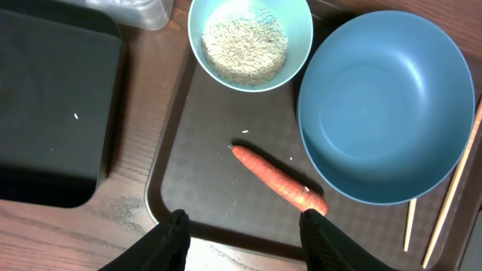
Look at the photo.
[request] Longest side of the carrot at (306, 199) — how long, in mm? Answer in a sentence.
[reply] Judging from the image, the carrot at (306, 199) is about 124 millimetres long.
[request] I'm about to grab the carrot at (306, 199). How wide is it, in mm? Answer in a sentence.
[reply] The true width of the carrot at (306, 199) is 22 millimetres.
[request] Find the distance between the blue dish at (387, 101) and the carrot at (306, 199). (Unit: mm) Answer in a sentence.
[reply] The distance from the blue dish at (387, 101) to the carrot at (306, 199) is 159 millimetres.
